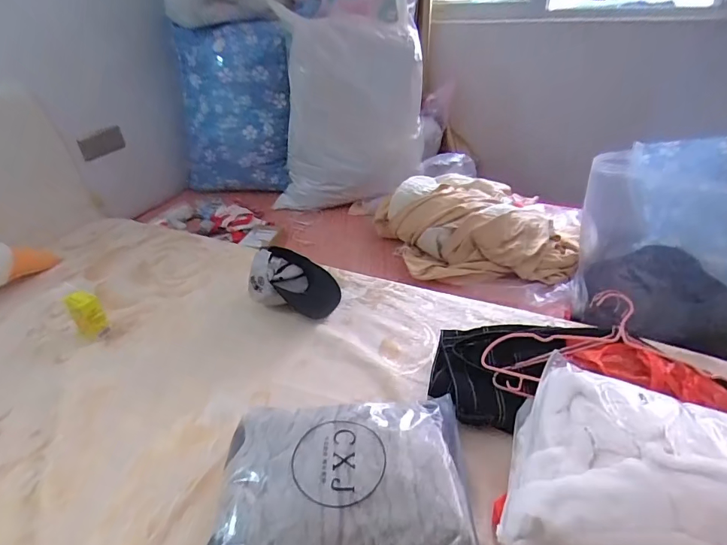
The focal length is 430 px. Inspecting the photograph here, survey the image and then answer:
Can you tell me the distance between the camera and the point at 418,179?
5.132 feet

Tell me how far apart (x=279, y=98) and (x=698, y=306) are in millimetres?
1516

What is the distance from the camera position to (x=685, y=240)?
1307 mm

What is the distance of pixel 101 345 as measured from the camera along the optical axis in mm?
935

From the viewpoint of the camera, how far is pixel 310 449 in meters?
0.620

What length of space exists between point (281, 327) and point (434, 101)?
4.890ft

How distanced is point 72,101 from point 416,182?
1341 mm

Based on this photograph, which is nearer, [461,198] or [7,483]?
[7,483]

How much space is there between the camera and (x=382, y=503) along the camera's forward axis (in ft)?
1.852

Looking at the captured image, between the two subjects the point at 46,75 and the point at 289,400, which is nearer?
the point at 289,400

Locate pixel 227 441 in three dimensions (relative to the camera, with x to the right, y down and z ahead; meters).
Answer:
(-0.228, 0.284, 0.729)

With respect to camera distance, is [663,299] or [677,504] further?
[663,299]

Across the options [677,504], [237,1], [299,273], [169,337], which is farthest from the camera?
[237,1]

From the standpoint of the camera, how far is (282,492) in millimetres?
579

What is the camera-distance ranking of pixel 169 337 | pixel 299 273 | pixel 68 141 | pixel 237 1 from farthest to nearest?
pixel 68 141, pixel 237 1, pixel 299 273, pixel 169 337

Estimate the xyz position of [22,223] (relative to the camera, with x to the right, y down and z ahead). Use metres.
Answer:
(-1.136, -0.163, 1.448)

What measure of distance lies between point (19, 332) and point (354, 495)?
37.54 inches

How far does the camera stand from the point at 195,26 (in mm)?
1433

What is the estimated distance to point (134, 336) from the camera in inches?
37.77

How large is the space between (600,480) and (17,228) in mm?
1759

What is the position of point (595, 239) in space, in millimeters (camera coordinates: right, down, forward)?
(725, -104, 1356)

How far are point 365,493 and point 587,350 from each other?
0.464m

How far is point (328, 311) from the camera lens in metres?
1.067
